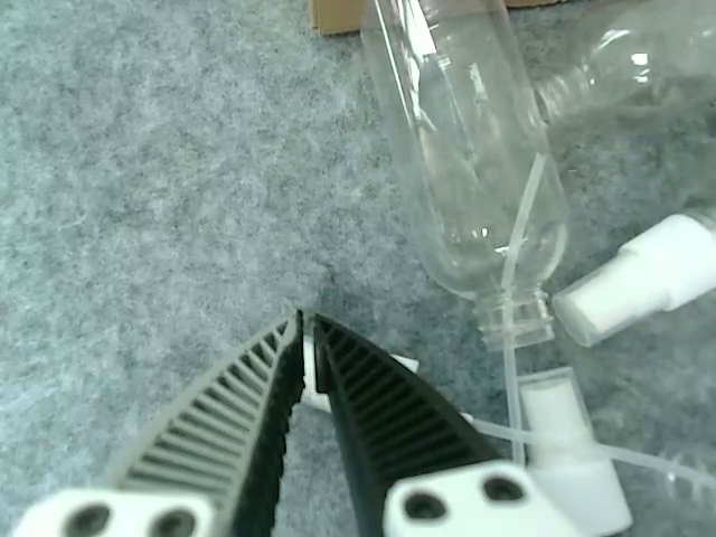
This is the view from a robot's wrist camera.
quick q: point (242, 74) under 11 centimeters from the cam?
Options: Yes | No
No
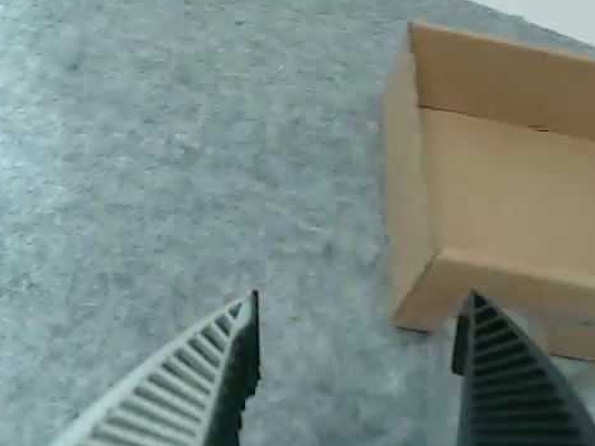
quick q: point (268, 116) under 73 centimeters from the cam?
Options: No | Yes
Yes
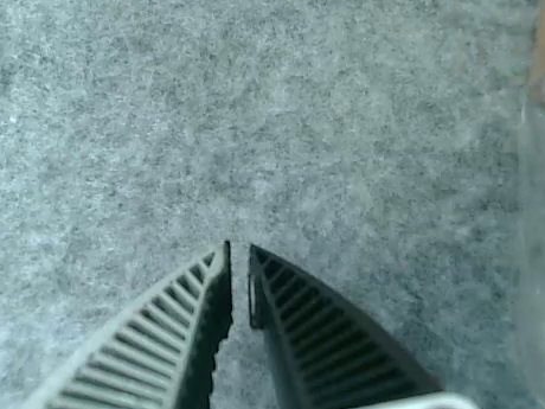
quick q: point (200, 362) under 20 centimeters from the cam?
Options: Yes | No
Yes
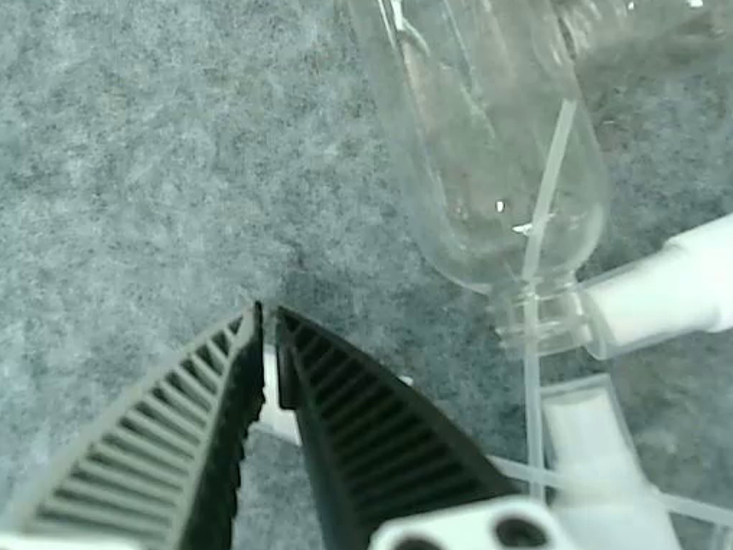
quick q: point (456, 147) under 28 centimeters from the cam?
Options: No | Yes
Yes
